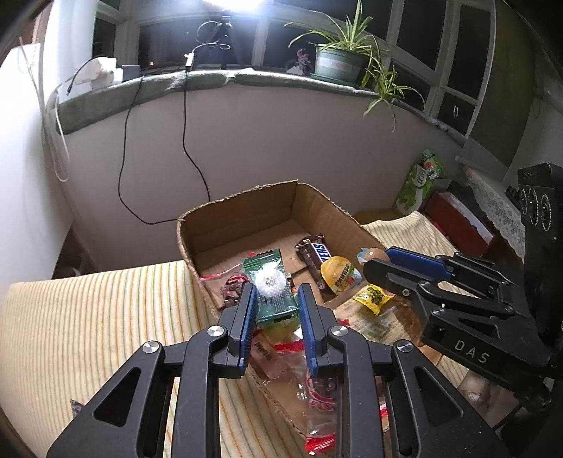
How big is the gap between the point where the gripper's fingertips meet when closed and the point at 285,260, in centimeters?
12.5

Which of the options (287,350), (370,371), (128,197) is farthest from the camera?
(128,197)

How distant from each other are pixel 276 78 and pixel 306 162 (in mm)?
249

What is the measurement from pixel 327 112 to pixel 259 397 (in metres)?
0.577

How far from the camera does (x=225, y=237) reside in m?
0.257

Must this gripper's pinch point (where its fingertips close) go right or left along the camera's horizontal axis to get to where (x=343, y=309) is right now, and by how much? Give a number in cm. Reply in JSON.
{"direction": "right", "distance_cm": 5.8}

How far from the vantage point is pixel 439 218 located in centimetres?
68.3

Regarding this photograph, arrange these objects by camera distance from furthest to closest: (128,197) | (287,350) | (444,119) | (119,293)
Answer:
(444,119) > (128,197) > (119,293) > (287,350)

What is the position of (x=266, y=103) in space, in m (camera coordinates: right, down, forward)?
(-0.026, -0.292, 0.422)

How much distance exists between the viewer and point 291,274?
0.242m

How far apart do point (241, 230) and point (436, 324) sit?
23.1 cm

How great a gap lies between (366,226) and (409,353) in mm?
286

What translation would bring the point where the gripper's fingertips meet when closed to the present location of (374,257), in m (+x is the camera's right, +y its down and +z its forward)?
(0.069, -0.018, 0.014)

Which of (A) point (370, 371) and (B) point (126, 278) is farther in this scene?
(B) point (126, 278)

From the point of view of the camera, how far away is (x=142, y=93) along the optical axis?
0.303 meters

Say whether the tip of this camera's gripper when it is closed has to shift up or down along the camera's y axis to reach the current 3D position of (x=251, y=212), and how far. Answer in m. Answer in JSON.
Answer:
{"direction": "up", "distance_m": 0.062}

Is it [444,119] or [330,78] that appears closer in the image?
[330,78]

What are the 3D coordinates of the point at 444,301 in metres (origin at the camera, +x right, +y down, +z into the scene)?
(0.087, 0.035, 0.085)

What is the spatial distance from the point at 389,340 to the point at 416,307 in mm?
88

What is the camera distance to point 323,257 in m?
0.239

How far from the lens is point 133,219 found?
18.75 inches

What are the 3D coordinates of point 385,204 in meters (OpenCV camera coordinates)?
(0.451, -0.128, 0.829)

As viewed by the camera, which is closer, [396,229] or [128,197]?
[396,229]

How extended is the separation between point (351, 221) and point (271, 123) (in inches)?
13.63

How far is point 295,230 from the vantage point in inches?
11.50

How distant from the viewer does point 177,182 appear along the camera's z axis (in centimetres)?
47.1

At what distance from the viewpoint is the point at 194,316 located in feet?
0.636
